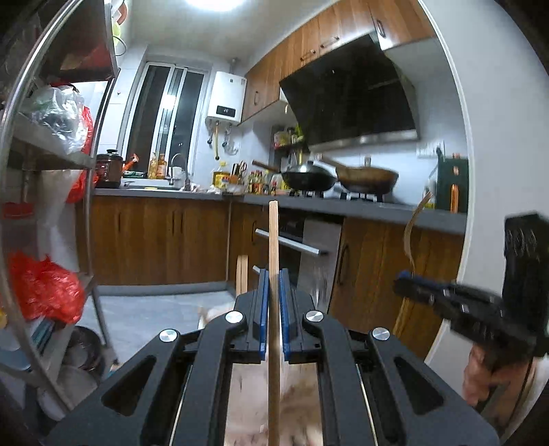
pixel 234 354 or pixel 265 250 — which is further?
pixel 265 250

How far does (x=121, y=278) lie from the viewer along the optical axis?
121.3 centimetres

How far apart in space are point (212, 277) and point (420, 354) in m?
1.493

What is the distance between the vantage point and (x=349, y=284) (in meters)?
0.660

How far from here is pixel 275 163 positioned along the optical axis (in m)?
1.985

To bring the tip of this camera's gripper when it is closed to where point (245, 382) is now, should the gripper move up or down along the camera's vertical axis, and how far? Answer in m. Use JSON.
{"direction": "down", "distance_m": 0.100}

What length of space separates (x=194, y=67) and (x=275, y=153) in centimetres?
145.5

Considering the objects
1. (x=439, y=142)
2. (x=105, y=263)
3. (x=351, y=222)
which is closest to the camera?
(x=351, y=222)

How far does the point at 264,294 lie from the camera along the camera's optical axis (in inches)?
4.05

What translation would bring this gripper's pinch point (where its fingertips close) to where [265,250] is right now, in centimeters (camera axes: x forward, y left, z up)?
(101.4, 3.6, -10.5)

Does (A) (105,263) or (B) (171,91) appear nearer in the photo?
(A) (105,263)

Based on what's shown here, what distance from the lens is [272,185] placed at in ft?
6.128

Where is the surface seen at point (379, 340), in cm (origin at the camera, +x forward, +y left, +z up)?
(6.1, -3.9, -4.2)

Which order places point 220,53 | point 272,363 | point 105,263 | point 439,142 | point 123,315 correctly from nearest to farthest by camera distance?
point 272,363
point 439,142
point 123,315
point 105,263
point 220,53

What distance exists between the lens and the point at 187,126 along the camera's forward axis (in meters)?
1.940

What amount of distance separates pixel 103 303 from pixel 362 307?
5.151 ft

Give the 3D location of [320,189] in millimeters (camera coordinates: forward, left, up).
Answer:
(1250, -294, 211)

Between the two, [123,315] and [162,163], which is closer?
[123,315]

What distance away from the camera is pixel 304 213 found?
88.2 centimetres

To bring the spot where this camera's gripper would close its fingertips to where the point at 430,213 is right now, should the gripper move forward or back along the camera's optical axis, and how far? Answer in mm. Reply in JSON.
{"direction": "forward", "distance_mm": 281}

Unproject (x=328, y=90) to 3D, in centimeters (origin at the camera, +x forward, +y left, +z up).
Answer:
(109.8, -35.8, 84.4)

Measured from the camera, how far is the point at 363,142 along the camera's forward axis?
1170 mm

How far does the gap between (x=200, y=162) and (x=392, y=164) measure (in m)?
1.690

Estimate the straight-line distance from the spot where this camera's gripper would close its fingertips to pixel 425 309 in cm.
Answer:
53.8

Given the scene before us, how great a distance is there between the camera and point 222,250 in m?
1.611

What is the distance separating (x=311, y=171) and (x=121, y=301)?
5.114ft

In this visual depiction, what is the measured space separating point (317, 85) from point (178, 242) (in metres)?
1.443
